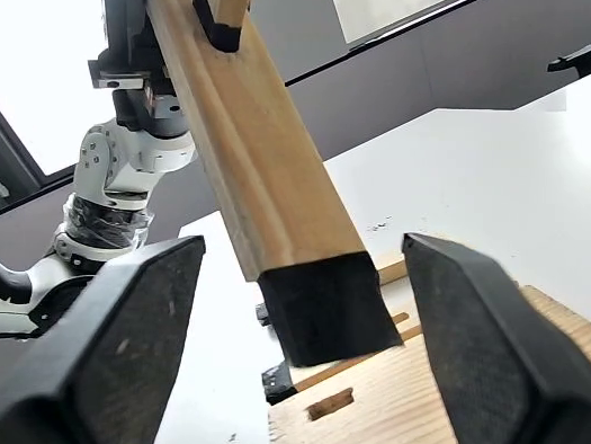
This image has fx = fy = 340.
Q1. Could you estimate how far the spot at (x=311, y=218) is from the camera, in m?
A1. 0.105 m

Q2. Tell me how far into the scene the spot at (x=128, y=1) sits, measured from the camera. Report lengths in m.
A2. 0.177 m

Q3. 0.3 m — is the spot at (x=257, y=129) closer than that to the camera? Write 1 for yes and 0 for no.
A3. 1

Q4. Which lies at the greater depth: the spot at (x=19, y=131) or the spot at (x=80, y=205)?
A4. the spot at (x=19, y=131)

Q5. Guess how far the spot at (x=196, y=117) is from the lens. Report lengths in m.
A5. 0.125 m

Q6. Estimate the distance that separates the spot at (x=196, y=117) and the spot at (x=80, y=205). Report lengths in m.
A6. 0.295 m

